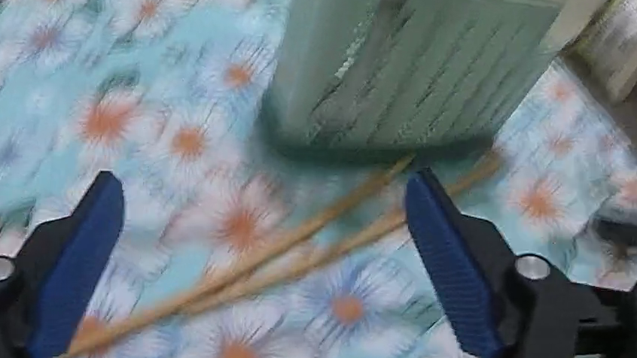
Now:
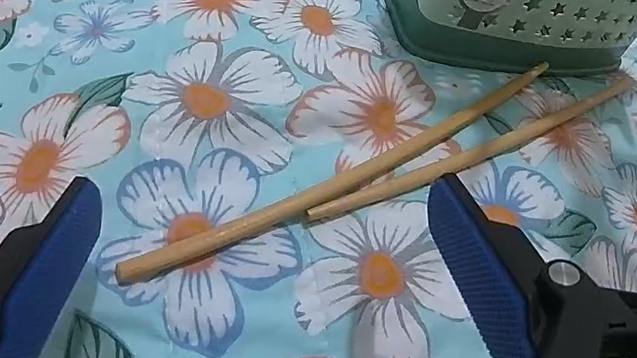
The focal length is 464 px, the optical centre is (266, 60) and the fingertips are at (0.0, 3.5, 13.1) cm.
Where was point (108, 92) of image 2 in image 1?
[21, 212]
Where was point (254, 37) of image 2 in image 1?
[135, 163]
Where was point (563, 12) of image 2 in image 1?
[421, 113]
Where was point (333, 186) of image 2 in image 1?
[198, 290]
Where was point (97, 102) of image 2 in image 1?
[14, 222]
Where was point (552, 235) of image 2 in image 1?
[400, 319]
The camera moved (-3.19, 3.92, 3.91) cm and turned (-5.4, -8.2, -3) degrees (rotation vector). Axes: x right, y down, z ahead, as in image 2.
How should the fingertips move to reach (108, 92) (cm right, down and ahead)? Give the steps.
Match in image 1: (21, 212)
Lens distortion: too large to triangulate
Depth by eye ≈ 17.5 cm
Right of the camera ≈ -6.2 cm
Down from the camera ≈ 1.2 cm
From the fingertips = (right, down, depth) − fingertips = (-6.2, 1.2, 17.5) − (0.0, 3.5, 13.1) = (-6.2, -2.3, 4.4) cm
Would the fingertips close on that exact spot? no
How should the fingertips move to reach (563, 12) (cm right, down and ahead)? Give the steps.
Match in image 1: (421, 113)
Lens distortion: too large to triangulate
Depth by eye ≈ 20.8 cm
Right of the camera ≈ 15.7 cm
Down from the camera ≈ -2.6 cm
From the fingertips = (right, down, depth) − fingertips = (15.7, -2.6, 20.8) − (0.0, 3.5, 13.1) = (15.7, -6.1, 7.7) cm
Would the fingertips close on that exact spot? no
